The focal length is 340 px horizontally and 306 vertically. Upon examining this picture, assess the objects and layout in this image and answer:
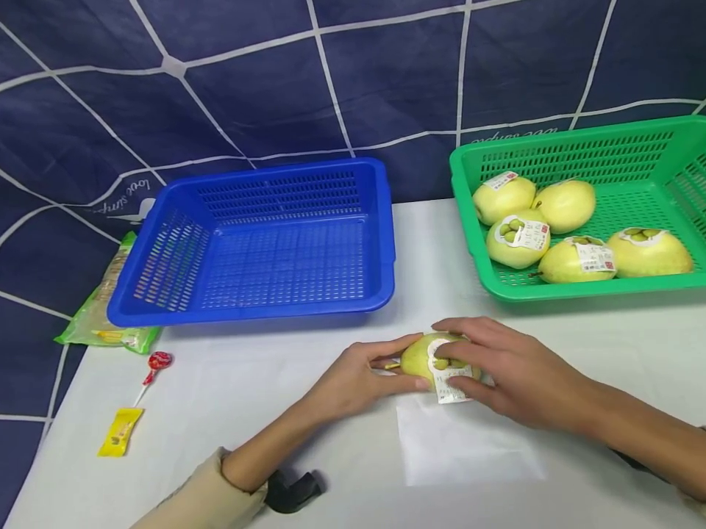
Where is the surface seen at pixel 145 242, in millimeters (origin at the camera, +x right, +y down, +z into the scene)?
(-282, -33, 474)

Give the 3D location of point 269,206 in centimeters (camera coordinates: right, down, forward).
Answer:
(-14.0, -10.8, 57.3)

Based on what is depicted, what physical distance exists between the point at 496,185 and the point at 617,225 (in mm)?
193

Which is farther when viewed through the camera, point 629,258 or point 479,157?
point 479,157

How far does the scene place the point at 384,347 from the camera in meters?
0.370

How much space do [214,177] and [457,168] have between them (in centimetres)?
36.4

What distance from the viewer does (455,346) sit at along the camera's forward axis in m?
0.308

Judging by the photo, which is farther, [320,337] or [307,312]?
[320,337]

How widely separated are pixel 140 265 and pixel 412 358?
375mm

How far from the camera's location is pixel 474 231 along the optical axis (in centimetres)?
38.6

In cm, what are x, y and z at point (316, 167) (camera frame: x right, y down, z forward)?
(-5.5, -16.3, 51.3)

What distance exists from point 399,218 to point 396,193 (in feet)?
0.148

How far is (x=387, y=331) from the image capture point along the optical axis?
447 mm

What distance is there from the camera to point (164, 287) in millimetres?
488

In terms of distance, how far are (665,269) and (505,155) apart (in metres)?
0.249

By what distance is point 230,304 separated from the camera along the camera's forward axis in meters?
0.513

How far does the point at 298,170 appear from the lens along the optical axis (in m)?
0.517

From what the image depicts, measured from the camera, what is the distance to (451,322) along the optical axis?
0.323m

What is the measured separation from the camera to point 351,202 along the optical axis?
547 mm

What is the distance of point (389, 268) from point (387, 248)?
0.029 meters

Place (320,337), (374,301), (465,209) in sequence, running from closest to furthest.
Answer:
1. (374,301)
2. (465,209)
3. (320,337)

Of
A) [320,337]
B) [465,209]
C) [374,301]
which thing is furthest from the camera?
[320,337]

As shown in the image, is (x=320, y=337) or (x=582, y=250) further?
(x=320, y=337)
